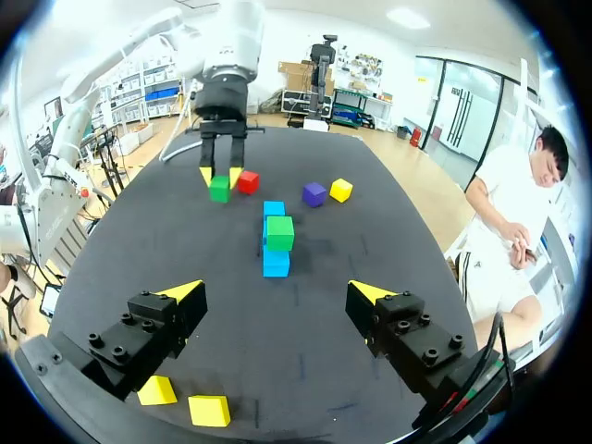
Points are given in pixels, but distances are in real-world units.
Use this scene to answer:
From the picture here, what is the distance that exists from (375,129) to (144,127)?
4.745 metres

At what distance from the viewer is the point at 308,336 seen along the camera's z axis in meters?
0.183

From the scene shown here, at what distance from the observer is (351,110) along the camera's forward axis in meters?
3.620

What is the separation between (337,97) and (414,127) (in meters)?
2.175

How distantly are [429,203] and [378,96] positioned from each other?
330.7cm

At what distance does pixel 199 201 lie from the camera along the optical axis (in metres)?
0.332

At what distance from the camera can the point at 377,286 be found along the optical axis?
0.769 ft

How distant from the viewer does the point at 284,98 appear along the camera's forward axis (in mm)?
3343

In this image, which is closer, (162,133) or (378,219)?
(378,219)

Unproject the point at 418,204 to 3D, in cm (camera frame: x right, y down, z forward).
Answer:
(150.7, -11.2, 179.5)

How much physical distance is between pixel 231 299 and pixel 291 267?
0.088 meters

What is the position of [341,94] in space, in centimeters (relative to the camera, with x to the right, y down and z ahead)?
(129.4, -264.5, 357.5)

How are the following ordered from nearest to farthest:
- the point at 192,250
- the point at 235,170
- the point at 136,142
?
the point at 192,250 → the point at 235,170 → the point at 136,142

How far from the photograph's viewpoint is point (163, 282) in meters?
0.208

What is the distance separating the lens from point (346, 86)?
3.615m

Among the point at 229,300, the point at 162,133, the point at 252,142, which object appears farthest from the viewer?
the point at 162,133

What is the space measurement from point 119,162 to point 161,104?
2416 millimetres

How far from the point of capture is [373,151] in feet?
9.079

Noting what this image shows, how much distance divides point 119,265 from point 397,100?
551.1 centimetres

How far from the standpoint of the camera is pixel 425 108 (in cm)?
319.6

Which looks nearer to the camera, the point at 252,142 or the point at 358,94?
the point at 252,142

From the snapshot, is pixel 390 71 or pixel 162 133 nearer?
pixel 162 133

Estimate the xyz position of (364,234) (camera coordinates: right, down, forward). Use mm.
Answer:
(137, 33, 307)
